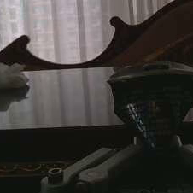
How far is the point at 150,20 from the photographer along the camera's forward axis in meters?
1.862

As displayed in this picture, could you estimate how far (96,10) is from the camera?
247.5cm

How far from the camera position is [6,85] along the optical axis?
0.507 meters

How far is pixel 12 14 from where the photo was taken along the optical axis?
2571 mm

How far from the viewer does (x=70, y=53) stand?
2.561 metres

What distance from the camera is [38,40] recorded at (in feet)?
8.447

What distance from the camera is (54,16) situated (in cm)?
252.8

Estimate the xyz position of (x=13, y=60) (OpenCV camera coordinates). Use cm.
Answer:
(-46.8, -21.2, 197.0)

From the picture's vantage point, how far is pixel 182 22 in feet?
5.840

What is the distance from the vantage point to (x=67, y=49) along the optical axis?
2560 millimetres
